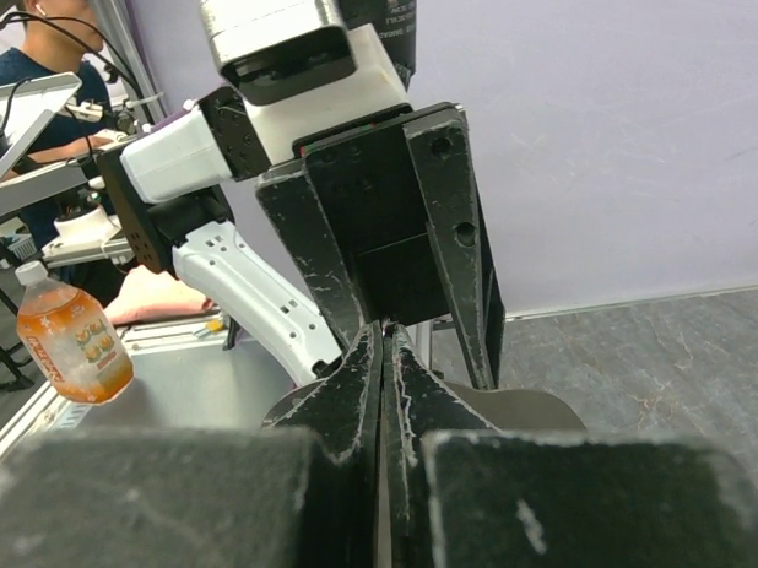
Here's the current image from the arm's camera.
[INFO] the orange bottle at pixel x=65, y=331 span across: 0.10 m
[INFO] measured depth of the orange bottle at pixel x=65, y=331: 0.65 m
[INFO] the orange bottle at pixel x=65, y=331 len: 0.20 m
